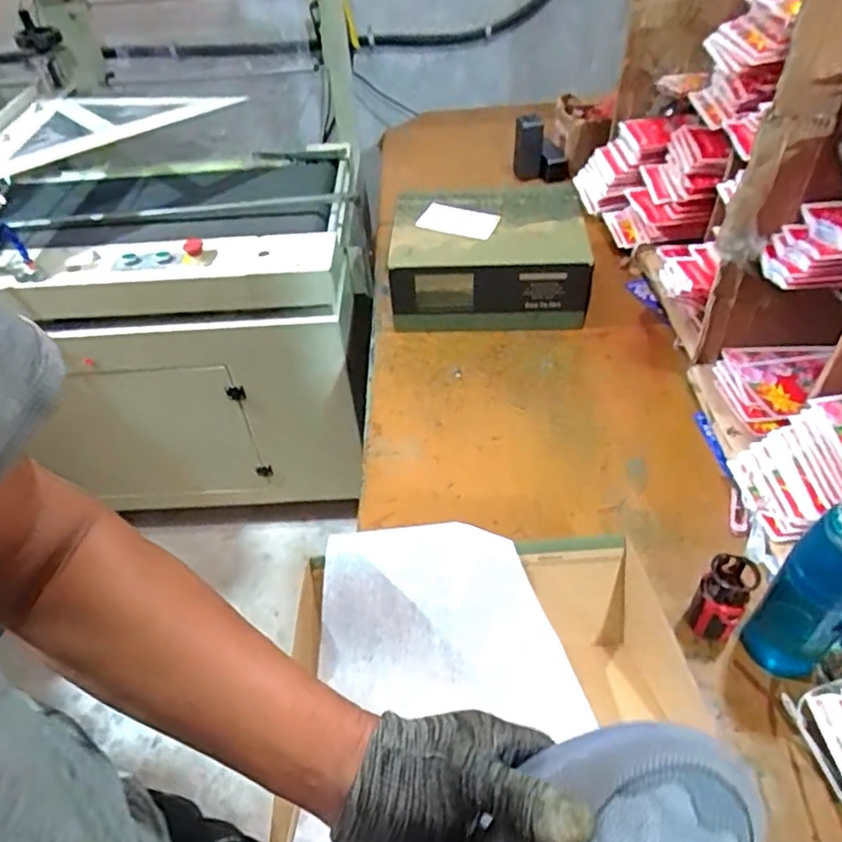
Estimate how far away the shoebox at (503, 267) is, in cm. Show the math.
Edge pixels: (387, 256), (593, 257)
Actual size parallel to the image plane: about 36.4 cm
Size in the image = sqrt((593 - 387)^2 + (257 - 256)^2) = 206 px
Focal length: about 620 px
Distance = focal length * actual size / size in the image = 620 * 36.4 / 206 = 109.6 cm
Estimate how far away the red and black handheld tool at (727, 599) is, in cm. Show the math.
Edge pixels: (744, 556), (701, 637)
Actual size parallel to the image plane: about 9.5 cm
Size in the image = sqrt((744 - 701)^2 + (637 - 556)^2) = 92 px
Distance = focal length * actual size / size in the image = 620 * 9.5 / 92 = 64.0 cm
